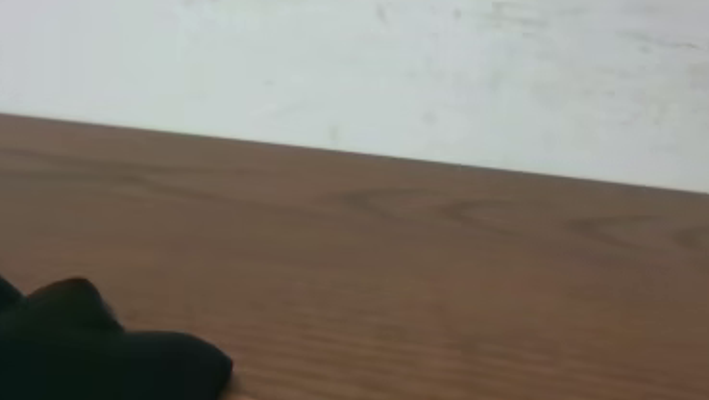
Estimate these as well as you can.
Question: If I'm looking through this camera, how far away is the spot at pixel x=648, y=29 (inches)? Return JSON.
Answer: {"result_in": 21}

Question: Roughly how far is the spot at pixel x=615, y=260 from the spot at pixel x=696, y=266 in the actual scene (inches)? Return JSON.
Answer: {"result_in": 3}

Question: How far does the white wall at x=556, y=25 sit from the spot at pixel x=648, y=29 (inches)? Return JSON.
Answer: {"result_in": 3}

